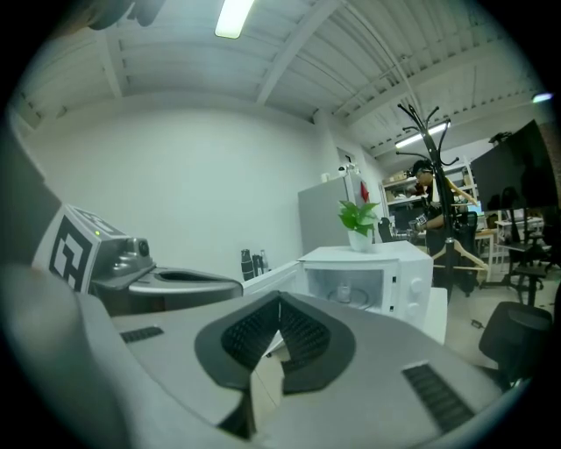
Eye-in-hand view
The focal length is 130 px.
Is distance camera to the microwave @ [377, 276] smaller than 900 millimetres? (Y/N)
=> Y.
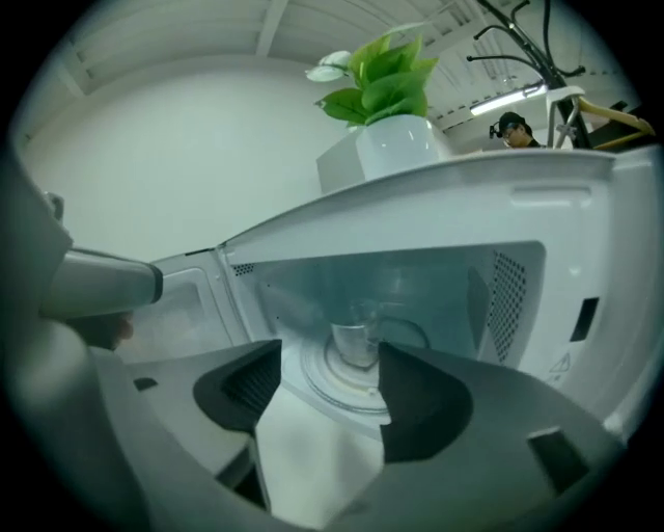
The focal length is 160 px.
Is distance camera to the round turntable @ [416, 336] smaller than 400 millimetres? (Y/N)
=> Y.
